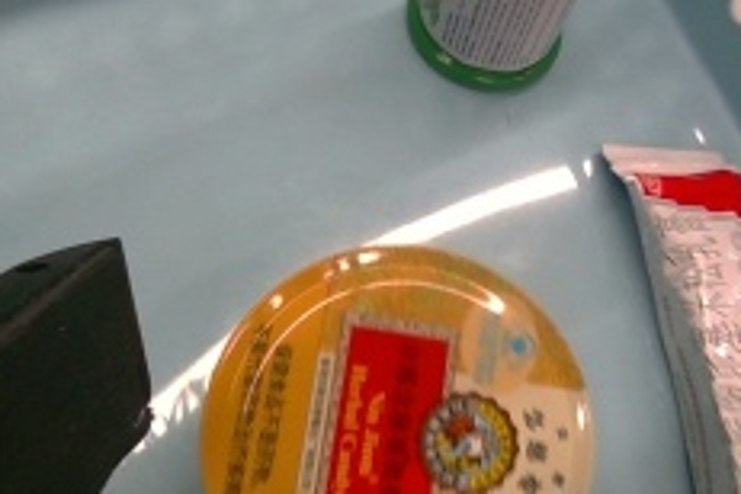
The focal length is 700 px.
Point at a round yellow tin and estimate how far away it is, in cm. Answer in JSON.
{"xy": [396, 441], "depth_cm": 12.2}
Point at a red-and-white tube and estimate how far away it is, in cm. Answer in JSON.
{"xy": [729, 412], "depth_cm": 14.1}
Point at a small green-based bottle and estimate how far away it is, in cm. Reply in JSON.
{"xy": [495, 8], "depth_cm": 14.7}
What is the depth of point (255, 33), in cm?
16.5
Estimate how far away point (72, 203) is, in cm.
14.9
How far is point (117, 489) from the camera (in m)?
0.14
